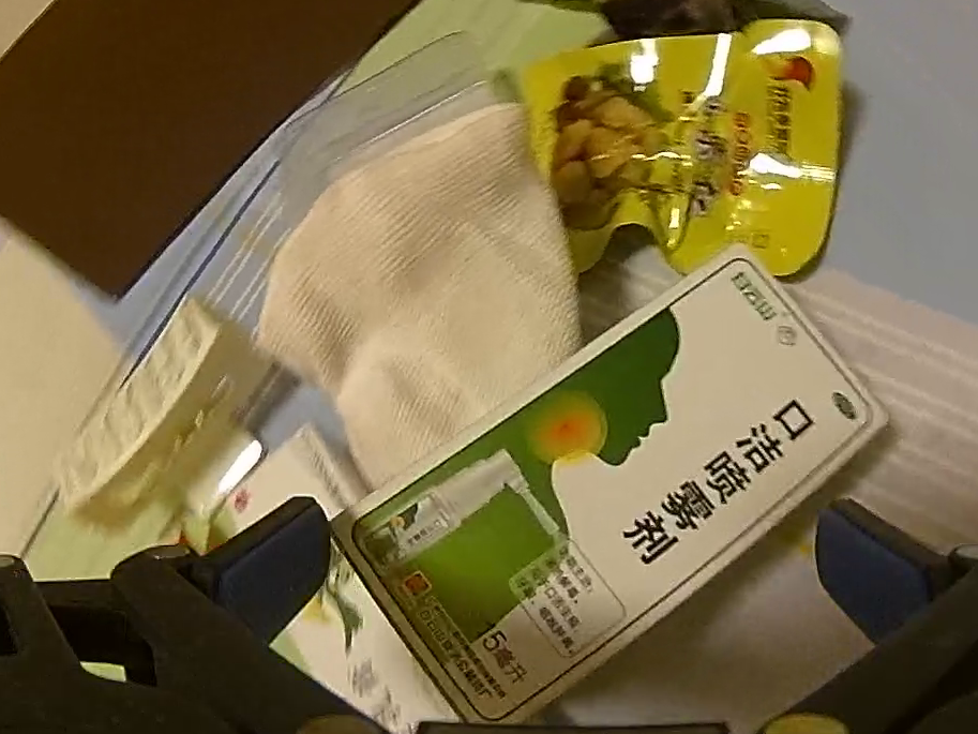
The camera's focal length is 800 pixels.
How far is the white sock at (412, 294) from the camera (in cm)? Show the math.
Actual size: about 7.8 cm
Endpoints: (301, 375), (551, 195)
Size in the image = sqrt((551 - 301)^2 + (375 - 195)^2) = 308 px
Depth = focal length * actual size / size in the image = 800 * 7.8 / 308 = 20.3 cm
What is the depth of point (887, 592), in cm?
10.8
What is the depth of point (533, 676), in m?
0.14
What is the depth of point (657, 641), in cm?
18.8
